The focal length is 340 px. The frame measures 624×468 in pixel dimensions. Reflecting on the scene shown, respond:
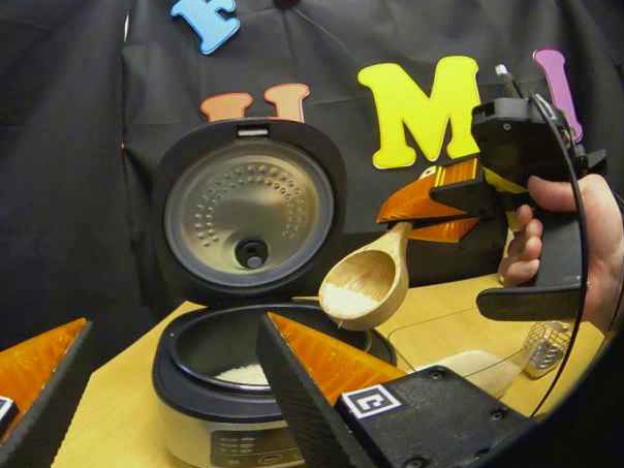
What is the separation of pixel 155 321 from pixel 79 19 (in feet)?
3.809

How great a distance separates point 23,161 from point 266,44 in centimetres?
77.4

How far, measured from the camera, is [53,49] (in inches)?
21.99

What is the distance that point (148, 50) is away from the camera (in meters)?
0.805

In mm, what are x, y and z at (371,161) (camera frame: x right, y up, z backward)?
(154, 191, -792)

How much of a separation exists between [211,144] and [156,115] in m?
0.704

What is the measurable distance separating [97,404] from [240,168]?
40.0 cm

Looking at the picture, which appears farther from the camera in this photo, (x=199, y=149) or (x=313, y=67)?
(x=313, y=67)

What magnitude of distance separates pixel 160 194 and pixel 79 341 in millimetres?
231

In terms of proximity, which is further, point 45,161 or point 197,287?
point 45,161

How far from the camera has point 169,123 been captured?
0.832 meters

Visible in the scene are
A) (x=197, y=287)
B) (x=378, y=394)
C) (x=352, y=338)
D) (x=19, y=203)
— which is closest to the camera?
(x=378, y=394)

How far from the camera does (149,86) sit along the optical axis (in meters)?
0.815

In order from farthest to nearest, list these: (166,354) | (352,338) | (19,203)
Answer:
(19,203) > (352,338) > (166,354)

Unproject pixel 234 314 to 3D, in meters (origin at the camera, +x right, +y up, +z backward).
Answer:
(-0.089, -0.114, -0.389)

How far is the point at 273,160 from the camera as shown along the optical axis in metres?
0.330

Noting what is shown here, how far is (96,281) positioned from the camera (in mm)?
801

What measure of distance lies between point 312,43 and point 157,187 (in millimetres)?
726

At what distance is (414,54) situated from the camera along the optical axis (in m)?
0.706

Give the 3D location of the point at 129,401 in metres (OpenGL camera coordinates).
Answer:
(-0.214, -0.277, -0.353)

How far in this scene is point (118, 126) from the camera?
2.677 feet

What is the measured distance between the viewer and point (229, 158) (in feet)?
1.027

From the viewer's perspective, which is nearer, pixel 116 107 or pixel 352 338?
pixel 352 338
